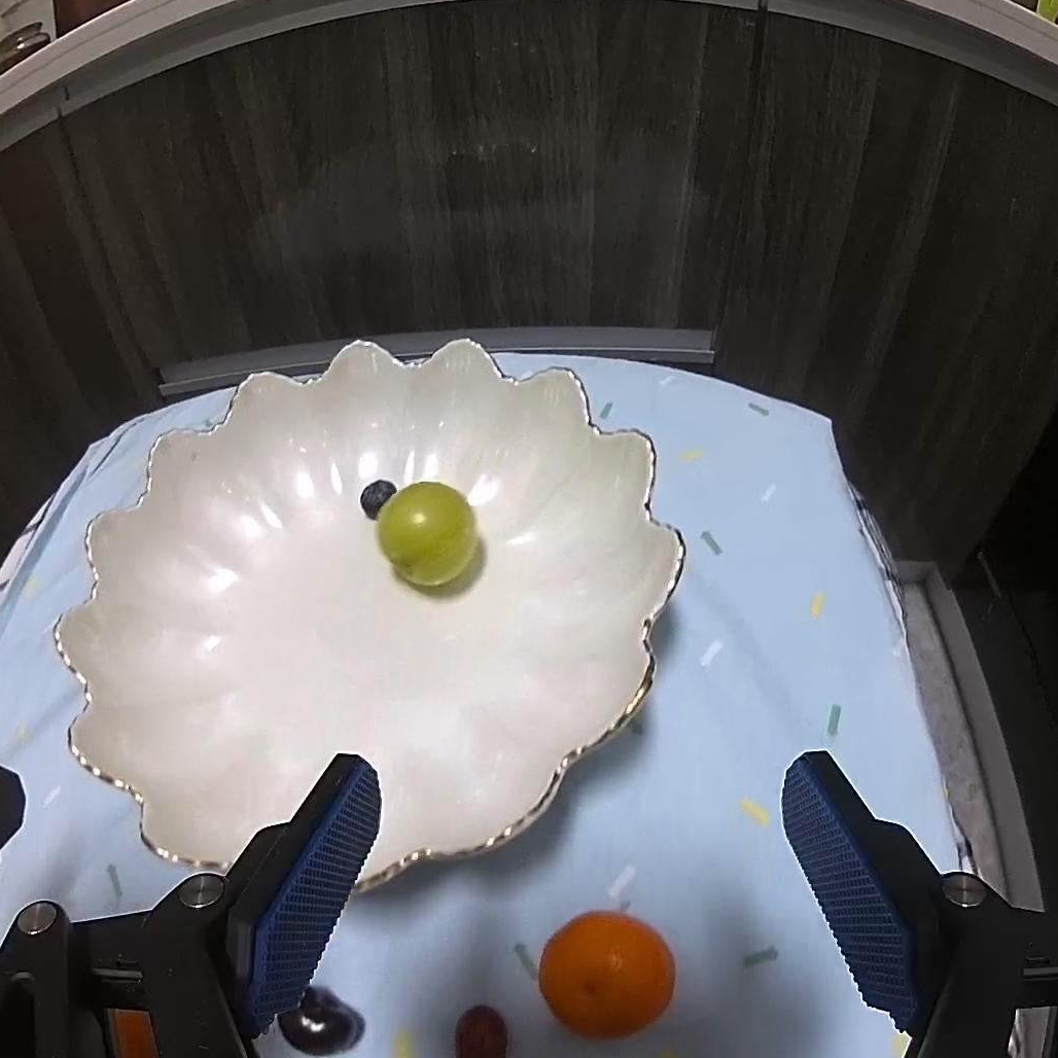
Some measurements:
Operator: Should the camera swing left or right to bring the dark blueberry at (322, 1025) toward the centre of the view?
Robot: left
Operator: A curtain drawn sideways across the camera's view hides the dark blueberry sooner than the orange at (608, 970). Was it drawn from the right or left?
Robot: left
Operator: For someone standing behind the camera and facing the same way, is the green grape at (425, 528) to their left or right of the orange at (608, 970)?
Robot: left
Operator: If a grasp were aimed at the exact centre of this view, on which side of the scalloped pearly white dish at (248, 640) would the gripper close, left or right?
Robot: right
